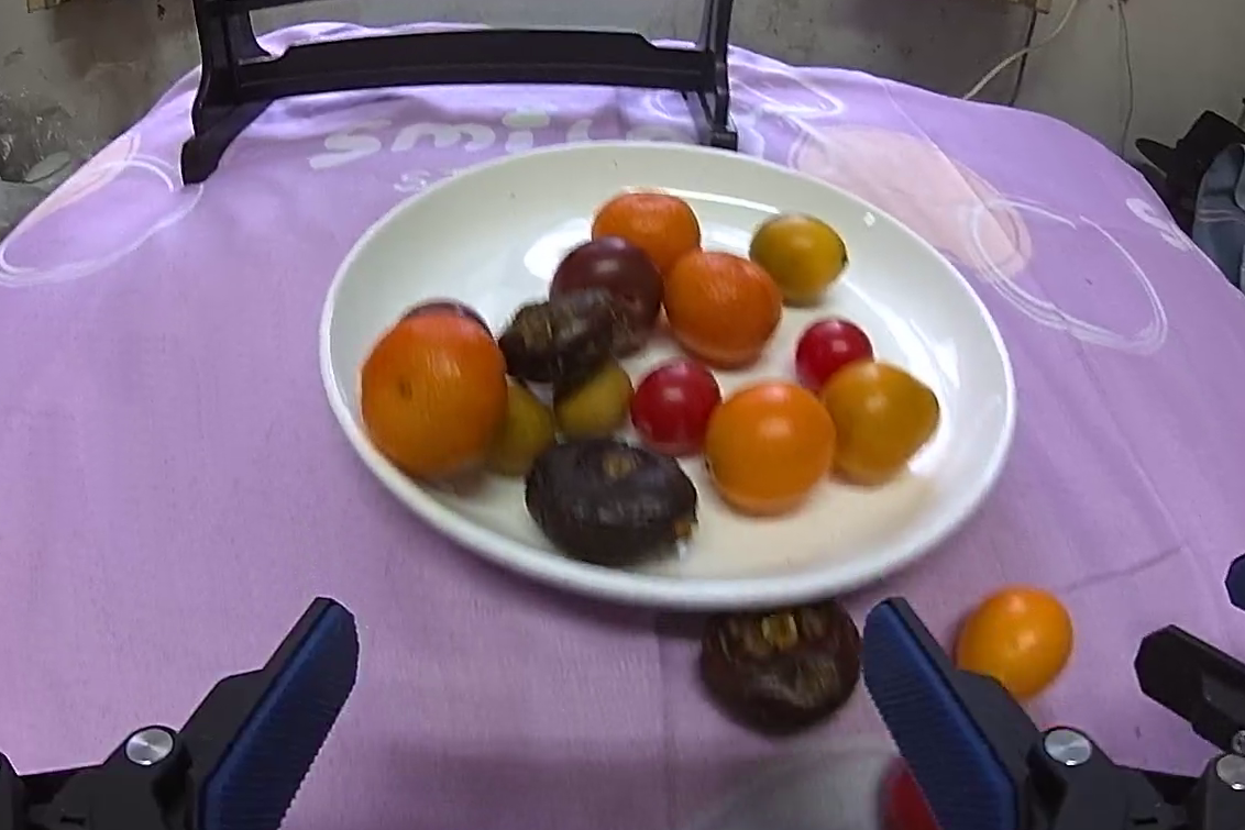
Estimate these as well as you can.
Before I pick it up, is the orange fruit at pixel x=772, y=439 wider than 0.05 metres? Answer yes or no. no
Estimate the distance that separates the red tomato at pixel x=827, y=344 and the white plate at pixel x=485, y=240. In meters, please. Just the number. 0.158
